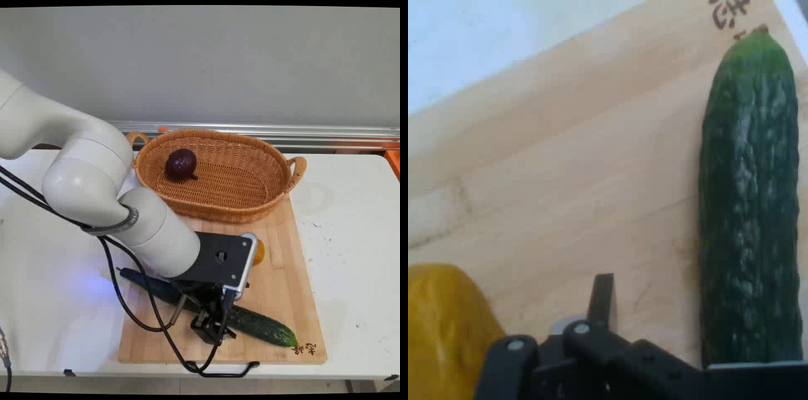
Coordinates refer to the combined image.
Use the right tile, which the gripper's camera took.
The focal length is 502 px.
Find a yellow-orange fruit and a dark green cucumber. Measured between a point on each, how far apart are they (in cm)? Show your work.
Yellow-orange fruit: pixel (422, 334), depth ≈ 19.7 cm
Dark green cucumber: pixel (752, 192), depth ≈ 19.1 cm
Gap in the image plane ≈ 13.8 cm
Depth gap = 19.7 - 19.1 = 0.6 cm
Total distance = sqrt(gap in the image plane^2 + depth gap^2) = sqrt(13.8^2 + 0.6^2) = 13.8 cm
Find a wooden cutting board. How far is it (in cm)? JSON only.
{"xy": [573, 167], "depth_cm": 24.8}
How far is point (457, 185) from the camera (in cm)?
25.9
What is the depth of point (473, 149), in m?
0.261
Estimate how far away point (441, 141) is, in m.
0.265
